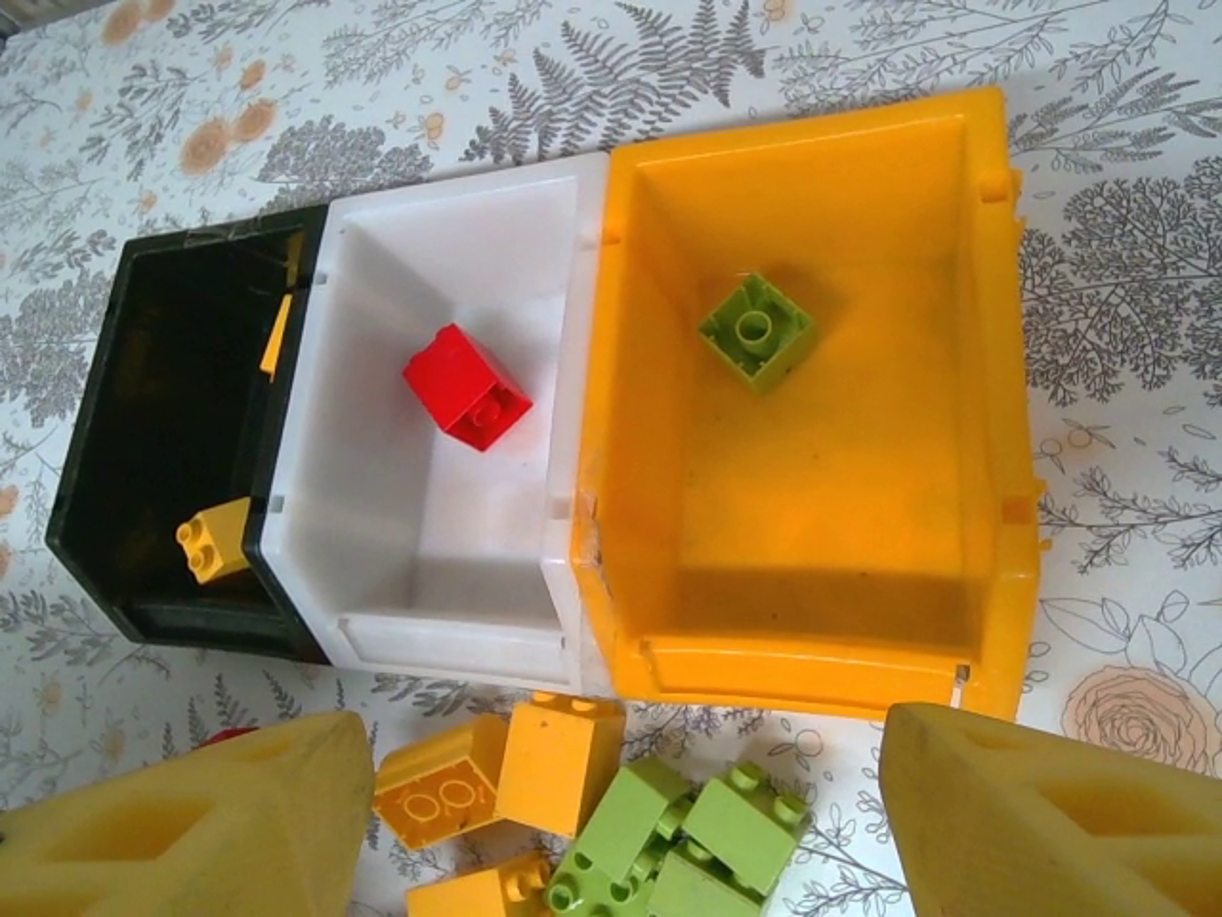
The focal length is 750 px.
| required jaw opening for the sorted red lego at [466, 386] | 33 mm |
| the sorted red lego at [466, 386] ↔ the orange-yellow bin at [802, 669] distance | 169 mm |
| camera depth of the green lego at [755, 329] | 284 mm |
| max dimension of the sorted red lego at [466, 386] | 49 mm |
